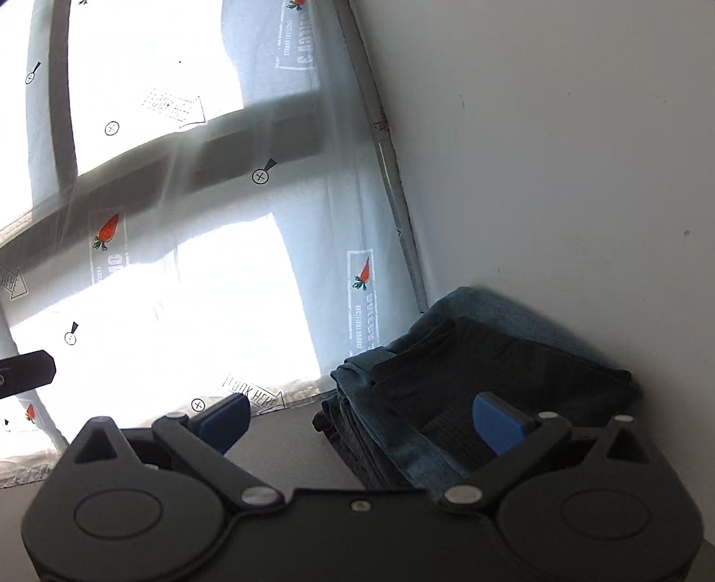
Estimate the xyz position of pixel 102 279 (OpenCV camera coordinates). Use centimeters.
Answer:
(-43.7, -2.5, 48.3)

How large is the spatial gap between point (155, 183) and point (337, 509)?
577 millimetres

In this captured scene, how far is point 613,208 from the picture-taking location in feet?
0.773

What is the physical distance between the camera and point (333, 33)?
1.619 feet

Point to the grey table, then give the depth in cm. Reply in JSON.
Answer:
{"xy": [282, 433], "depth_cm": 62.5}

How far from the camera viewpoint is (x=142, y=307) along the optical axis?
0.513 meters

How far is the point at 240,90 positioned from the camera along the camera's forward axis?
48.4cm

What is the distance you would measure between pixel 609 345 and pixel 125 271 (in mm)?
684

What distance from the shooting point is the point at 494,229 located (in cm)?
43.1

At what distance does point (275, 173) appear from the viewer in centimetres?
52.8

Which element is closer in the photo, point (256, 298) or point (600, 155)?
point (600, 155)

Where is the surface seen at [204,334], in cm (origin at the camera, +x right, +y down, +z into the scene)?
(-26.5, 7.3, 56.1)

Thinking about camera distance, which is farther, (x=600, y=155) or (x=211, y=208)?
(x=211, y=208)

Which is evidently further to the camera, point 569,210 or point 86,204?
point 86,204

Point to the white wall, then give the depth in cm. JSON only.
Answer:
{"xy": [568, 171], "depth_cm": 27.3}

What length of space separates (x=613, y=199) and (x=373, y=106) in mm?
426

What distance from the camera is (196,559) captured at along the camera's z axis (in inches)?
1.43

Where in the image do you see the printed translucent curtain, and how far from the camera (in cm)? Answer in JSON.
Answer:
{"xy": [193, 288], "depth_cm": 53.5}

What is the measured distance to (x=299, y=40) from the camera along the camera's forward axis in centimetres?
48.8

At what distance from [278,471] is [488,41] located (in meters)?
0.698
